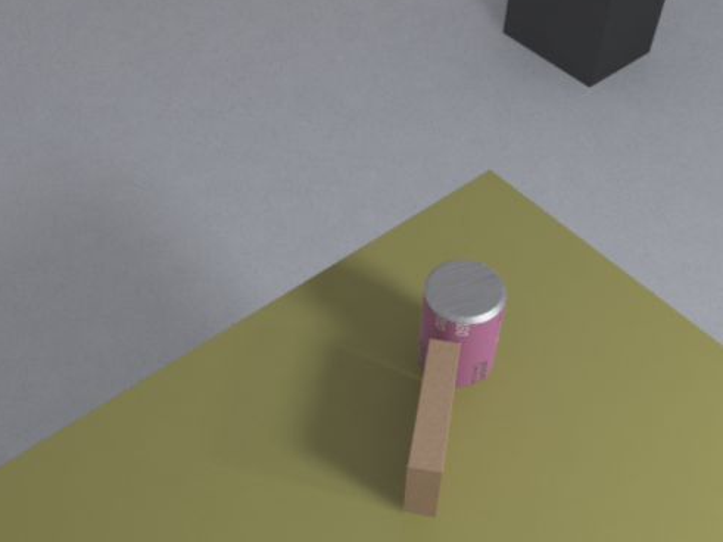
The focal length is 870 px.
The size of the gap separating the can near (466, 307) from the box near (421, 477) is 0.005 m.
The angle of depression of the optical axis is 50°.
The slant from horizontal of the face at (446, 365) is 0°.
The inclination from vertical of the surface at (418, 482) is 0°.
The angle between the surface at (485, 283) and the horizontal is 0°.
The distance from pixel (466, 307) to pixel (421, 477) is 0.155 m.
